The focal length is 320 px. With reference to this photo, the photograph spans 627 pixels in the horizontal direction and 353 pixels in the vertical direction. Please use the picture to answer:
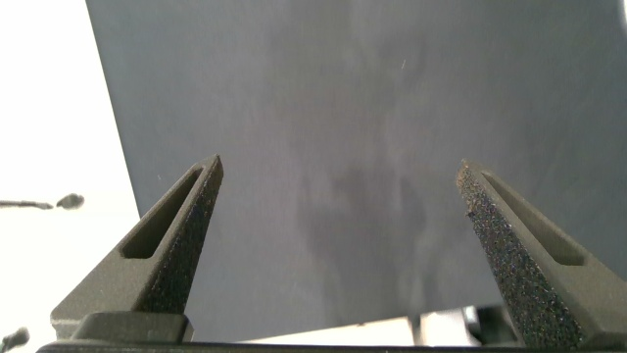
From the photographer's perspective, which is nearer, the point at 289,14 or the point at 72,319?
the point at 72,319

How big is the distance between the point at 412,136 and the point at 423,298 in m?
0.17

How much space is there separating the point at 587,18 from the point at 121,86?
475 mm

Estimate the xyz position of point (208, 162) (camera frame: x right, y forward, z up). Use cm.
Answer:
(-3.9, 11.8, 0.5)

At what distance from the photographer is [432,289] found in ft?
1.06

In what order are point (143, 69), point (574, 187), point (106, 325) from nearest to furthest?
point (106, 325)
point (574, 187)
point (143, 69)

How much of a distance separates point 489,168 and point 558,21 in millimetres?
148

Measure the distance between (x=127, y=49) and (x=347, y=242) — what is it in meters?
0.32

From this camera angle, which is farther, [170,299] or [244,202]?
[244,202]

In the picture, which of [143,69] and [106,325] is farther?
[143,69]

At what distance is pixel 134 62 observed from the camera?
1.157 feet

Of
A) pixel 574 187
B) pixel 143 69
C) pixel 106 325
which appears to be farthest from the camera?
pixel 143 69

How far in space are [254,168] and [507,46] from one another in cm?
27.8

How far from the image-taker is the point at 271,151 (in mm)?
339

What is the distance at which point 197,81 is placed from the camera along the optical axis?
344 millimetres

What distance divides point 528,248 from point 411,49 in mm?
274

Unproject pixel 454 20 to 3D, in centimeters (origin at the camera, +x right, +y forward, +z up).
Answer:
(13.6, 30.5, 15.1)

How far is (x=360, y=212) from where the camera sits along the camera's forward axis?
1.083ft

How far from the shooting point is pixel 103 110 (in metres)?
0.36

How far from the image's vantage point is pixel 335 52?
1.058ft

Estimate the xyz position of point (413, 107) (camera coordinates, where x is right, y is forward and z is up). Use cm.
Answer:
(10.0, 31.5, 6.8)

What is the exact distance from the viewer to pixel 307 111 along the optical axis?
33.1 centimetres

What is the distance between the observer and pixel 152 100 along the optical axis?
0.35 m
